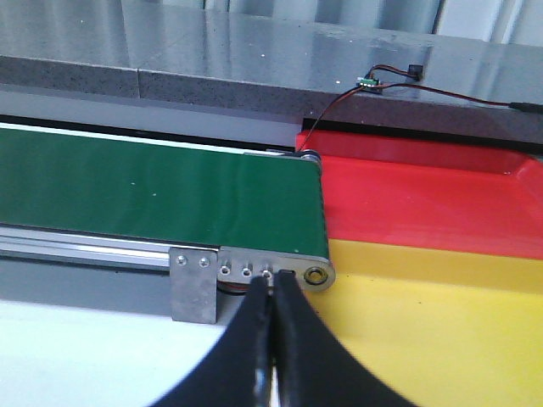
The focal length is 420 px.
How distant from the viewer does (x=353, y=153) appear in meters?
0.584

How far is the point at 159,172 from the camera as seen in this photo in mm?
370

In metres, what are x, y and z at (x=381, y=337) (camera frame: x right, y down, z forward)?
(0.085, 0.109, 0.318)

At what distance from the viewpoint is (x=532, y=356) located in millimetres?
314

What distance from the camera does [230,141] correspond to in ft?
1.984

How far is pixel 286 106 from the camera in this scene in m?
0.552

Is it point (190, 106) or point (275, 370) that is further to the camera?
point (190, 106)

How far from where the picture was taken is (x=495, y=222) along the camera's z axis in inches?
18.75

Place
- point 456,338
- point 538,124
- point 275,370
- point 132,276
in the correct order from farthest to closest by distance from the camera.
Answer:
point 538,124 > point 132,276 > point 456,338 > point 275,370

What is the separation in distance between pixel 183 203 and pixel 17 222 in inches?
4.47

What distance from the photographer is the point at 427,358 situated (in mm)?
305

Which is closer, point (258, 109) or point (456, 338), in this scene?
point (456, 338)

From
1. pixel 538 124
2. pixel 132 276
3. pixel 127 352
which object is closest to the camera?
pixel 127 352

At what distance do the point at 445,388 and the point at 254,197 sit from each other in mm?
194

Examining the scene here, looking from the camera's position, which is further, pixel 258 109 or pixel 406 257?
pixel 258 109

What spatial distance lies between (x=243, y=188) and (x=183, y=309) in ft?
0.360

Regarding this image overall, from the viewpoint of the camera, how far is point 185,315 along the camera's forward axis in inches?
12.45

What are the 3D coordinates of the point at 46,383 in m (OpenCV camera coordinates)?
(-0.141, 0.120, 0.267)

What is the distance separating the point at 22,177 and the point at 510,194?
54.6 centimetres

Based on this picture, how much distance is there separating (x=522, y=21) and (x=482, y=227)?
0.802 m

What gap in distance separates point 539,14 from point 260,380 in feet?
4.033

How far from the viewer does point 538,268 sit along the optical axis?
371 mm

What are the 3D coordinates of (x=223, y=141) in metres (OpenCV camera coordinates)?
(-0.065, -0.076, 0.605)
